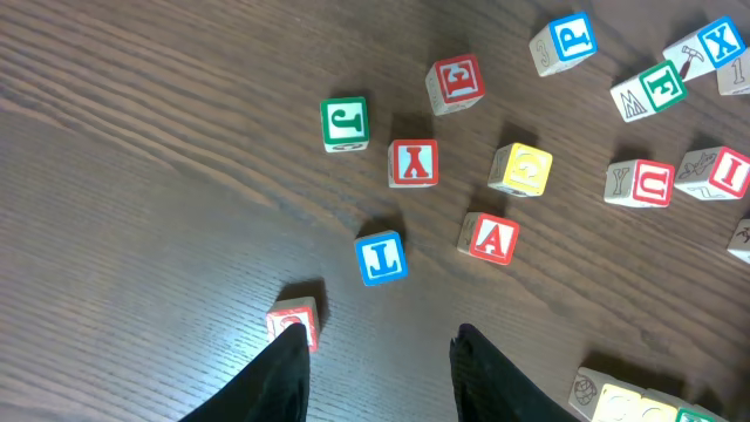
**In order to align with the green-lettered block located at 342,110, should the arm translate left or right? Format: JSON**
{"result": "left"}

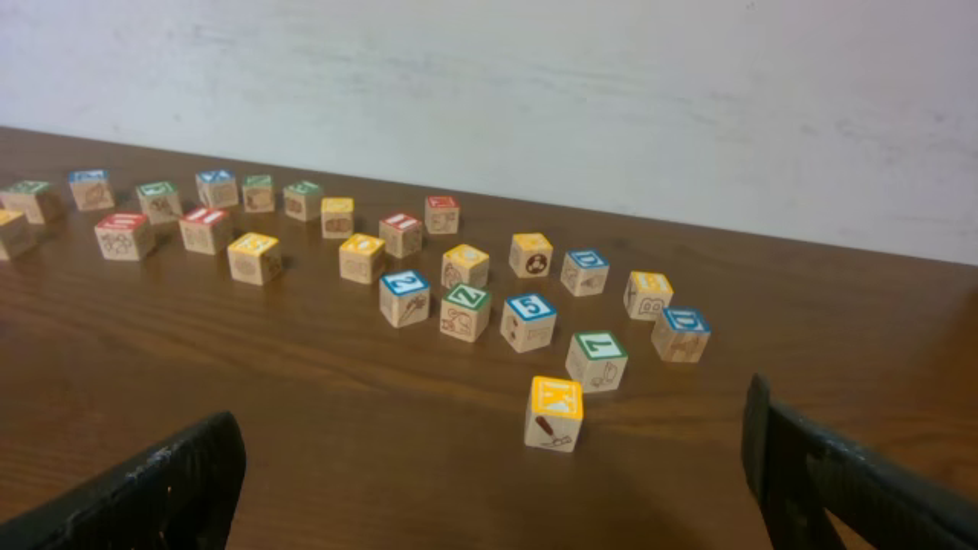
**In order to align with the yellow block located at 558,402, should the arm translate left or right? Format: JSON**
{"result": "right"}

